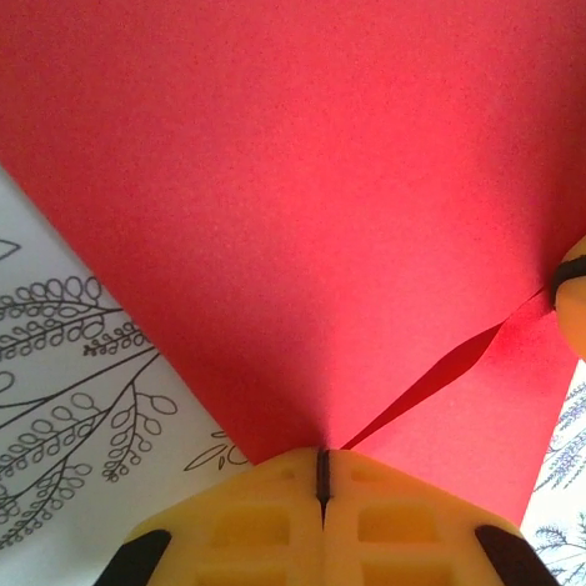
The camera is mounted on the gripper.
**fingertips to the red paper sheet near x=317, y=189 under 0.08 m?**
yes

